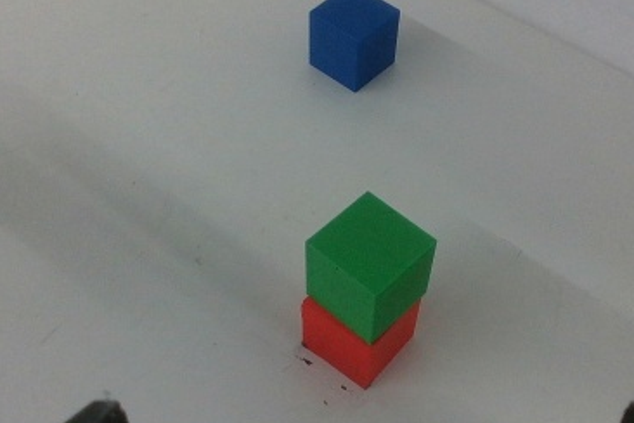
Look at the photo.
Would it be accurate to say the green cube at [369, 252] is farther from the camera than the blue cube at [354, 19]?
no

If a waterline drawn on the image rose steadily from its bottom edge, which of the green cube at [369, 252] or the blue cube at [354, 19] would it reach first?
the green cube

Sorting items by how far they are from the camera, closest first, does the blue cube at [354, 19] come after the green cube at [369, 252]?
yes

